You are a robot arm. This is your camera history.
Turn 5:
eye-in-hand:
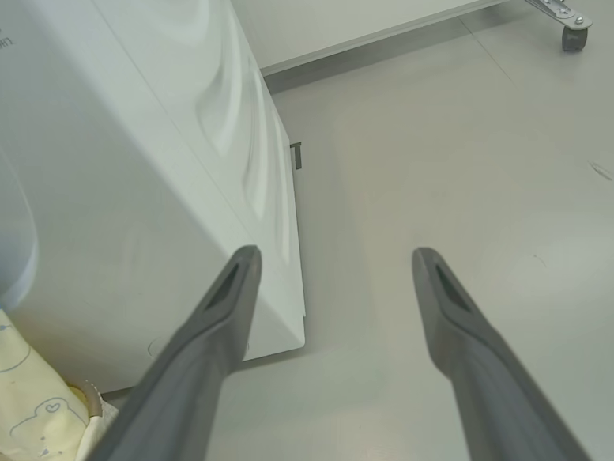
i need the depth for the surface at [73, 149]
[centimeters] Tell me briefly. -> Roughly 21.8 centimetres from the viewpoint.
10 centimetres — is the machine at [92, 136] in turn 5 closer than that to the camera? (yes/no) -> No.
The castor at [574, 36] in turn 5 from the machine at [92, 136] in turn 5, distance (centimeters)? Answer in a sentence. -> The distance is about 79.5 centimetres.
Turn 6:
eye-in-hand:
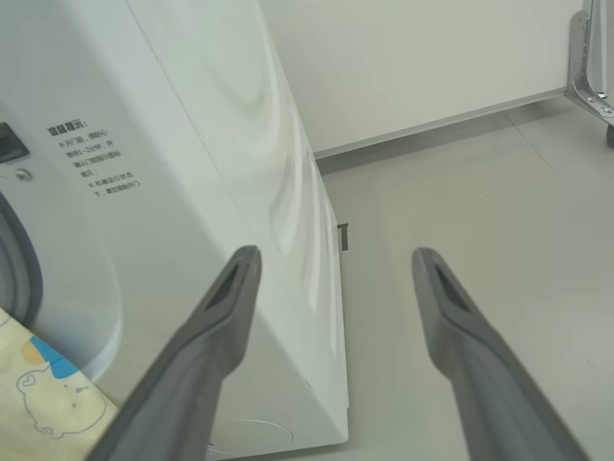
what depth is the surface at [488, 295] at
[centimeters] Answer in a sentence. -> I'd estimate 55.3 centimetres.
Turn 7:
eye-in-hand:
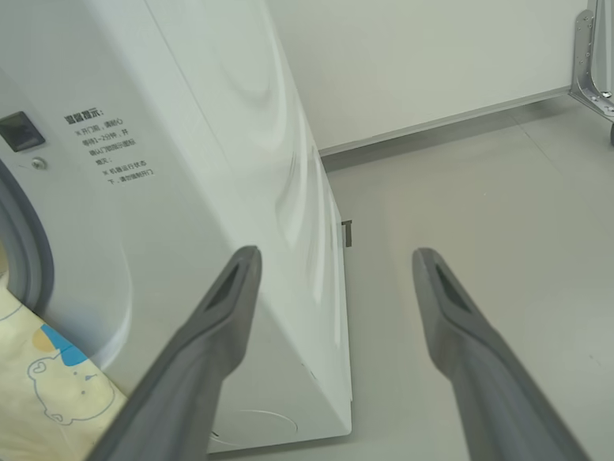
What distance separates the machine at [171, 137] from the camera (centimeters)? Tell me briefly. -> Maybe 20.8 centimetres.
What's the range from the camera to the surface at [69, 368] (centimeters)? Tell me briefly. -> Depth: 32.2 centimetres.
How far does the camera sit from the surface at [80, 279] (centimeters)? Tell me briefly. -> About 30.0 centimetres from the camera.
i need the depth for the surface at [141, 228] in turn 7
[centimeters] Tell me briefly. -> About 24.4 centimetres.
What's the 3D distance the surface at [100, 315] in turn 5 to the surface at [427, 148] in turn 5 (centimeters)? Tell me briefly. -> Roughly 51.7 centimetres.
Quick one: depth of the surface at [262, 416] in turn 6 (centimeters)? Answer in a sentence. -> It's roughly 39.2 centimetres from the lens.
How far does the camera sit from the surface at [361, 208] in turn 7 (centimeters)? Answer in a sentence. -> The camera is 80.1 centimetres from the surface at [361, 208] in turn 7.
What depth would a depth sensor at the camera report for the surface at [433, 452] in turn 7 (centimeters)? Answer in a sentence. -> The depth is 42.8 centimetres.
